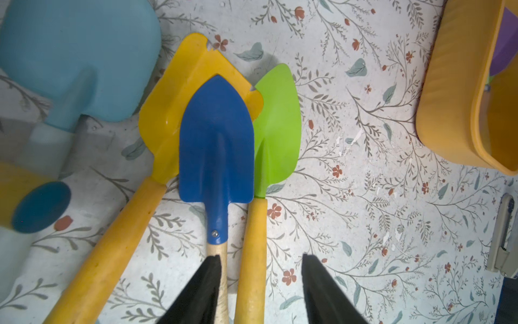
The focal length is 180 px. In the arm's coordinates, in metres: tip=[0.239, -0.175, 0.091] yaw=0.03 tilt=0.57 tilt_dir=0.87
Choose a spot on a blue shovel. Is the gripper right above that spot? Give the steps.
Blue shovel: pixel (216, 128)
Spot straight below the gripper: (229, 222)
Error right in the image ≈ -0.011 m
Error up in the image ≈ 0.070 m
Image right, in the arm's axes = (cos(yaw), sin(yaw)) = (cos(0.03), sin(0.03)) = (1.000, 0.030)
Image up, in the arm's axes = (-sin(yaw), cos(yaw)) = (-0.030, 1.000)
Move = error right · image right + error up · image up = -0.011 · (1.000, 0.030) + 0.070 · (-0.030, 1.000) = (-0.013, 0.070) m
Goal = tip + move = (0.239, -0.175) + (-0.013, 0.070) = (0.226, -0.105) m
Length of the move = √((-0.013)² + 0.070²) = 0.071 m
Lined up (within 0.02 m)? 0.071 ≥ 0.02, so no
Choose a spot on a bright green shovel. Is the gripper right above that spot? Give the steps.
Bright green shovel: pixel (278, 131)
Spot straight below the gripper: (229, 222)
Error right in the image ≈ 0.046 m
Error up in the image ≈ 0.072 m
Image right, in the arm's axes = (cos(yaw), sin(yaw)) = (cos(0.03), sin(0.03)) = (1.000, 0.030)
Image up, in the arm's axes = (-sin(yaw), cos(yaw)) = (-0.030, 1.000)
Move = error right · image right + error up · image up = 0.046 · (1.000, 0.030) + 0.072 · (-0.030, 1.000) = (0.044, 0.073) m
Goal = tip + move = (0.239, -0.175) + (0.044, 0.073) = (0.283, -0.102) m
Length of the move = √(0.044² + 0.073²) = 0.085 m
Lined up (within 0.02 m)? 0.085 ≥ 0.02, so no
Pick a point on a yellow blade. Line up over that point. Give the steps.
Yellow blade: pixel (198, 62)
Spot straight below the gripper: (229, 222)
Error right in the image ≈ -0.023 m
Error up in the image ≈ 0.113 m
Image right, in the arm's axes = (cos(yaw), sin(yaw)) = (cos(0.03), sin(0.03)) = (1.000, 0.030)
Image up, in the arm's axes = (-sin(yaw), cos(yaw)) = (-0.030, 1.000)
Move = error right · image right + error up · image up = -0.023 · (1.000, 0.030) + 0.113 · (-0.030, 1.000) = (-0.026, 0.112) m
Goal = tip + move = (0.239, -0.175) + (-0.026, 0.112) = (0.213, -0.063) m
Length of the move = √((-0.026)² + 0.112²) = 0.115 m
Lined up to begin with (within 0.02 m)? 0.115 ≥ 0.02, so no
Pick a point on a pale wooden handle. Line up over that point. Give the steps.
Pale wooden handle: pixel (222, 314)
Spot straight below the gripper: (229, 222)
Error right in the image ≈ -0.004 m
Error up in the image ≈ -0.087 m
Image right, in the arm's axes = (cos(yaw), sin(yaw)) = (cos(0.03), sin(0.03)) = (1.000, 0.030)
Image up, in the arm's axes = (-sin(yaw), cos(yaw)) = (-0.030, 1.000)
Move = error right · image right + error up · image up = -0.004 · (1.000, 0.030) + (-0.087) · (-0.030, 1.000) = (-0.001, -0.087) m
Goal = tip + move = (0.239, -0.175) + (-0.001, -0.087) = (0.238, -0.262) m
Length of the move = √((-0.001)² + (-0.087)²) = 0.087 m
Lined up to begin with (within 0.02 m)? 0.087 ≥ 0.02, so no
